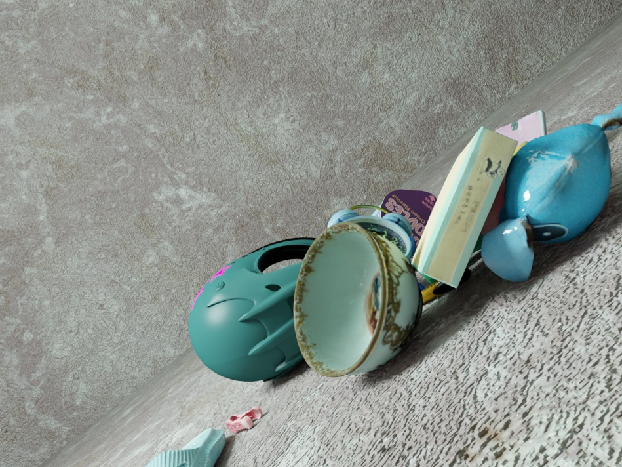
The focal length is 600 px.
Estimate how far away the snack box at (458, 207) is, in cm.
62.2
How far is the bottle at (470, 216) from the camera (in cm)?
74.6
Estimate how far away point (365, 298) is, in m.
0.594
